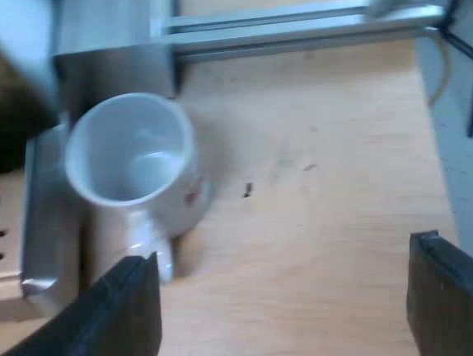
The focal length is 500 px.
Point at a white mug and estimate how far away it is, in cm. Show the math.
Position in the image: (133, 165)
Endpoints: (94, 106), (191, 227)
Size in pixels = √((191 - 94)² + (227 - 106)²) = 155 px
Physical size ≈ 11.9 cm
Distance = focal length · physical size / size in pixels = 500 · 11.9 / 155 = 38.4 cm
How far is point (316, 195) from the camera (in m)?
0.420
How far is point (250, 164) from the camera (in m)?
0.433
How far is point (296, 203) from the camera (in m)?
0.417
